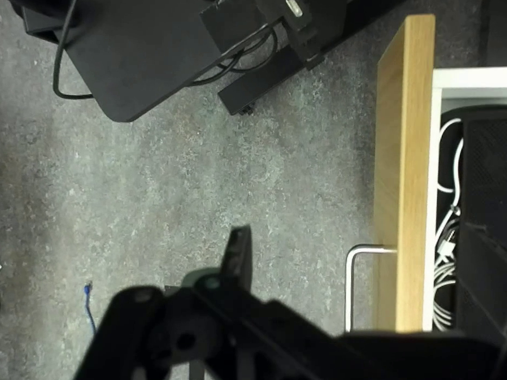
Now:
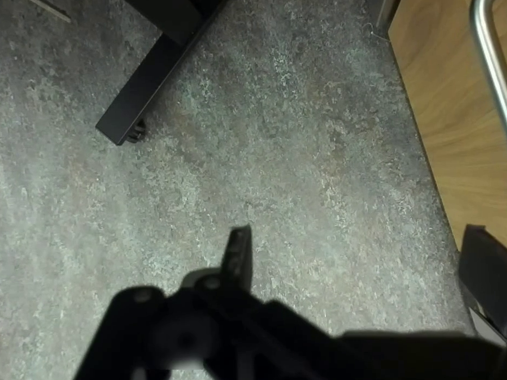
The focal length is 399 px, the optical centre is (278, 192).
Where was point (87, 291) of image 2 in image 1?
[160, 221]
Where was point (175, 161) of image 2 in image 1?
[270, 141]
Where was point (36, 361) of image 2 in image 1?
[100, 263]
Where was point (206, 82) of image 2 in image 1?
[318, 84]
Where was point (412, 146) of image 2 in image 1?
hidden
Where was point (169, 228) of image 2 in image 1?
[246, 193]
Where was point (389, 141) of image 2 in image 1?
hidden
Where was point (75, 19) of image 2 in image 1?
out of view
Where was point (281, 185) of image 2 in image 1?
[351, 190]
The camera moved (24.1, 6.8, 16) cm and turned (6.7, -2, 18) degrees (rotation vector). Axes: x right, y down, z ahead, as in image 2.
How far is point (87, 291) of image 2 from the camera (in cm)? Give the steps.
Same point in image 1: (160, 221)
Lens distortion: small
Without the rotation = (160, 221) rotated by (-6.7, 2, -18) degrees = (195, 301)
Disparity in x = 195 - 87 = 108 px
Pixels from centre = 195 - 278 = -83 px
Depth = (focal length * move right - pixels from centre * move ahead) / disparity = (399 * 24.1 - (-83) * 16) / 108 = (9615.9 - (-1328)) / 108 = 10943.9 / 108 = 101.3 cm
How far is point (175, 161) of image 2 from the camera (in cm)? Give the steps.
Same point in image 1: (270, 141)
Lens distortion: small
Without the rotation = (270, 141) rotated by (-6.7, 2, -18) degrees = (276, 190)
Disparity in x = 276 - 175 = 101 px
Pixels from centre = 276 - 278 = -2 px
Depth = (focal length * move right - pixels from centre * move ahead) / disparity = (399 * 24.1 - (-2) * 16) / 101 = (9615.9 - (-32)) / 101 = 9647.9 / 101 = 95.5 cm
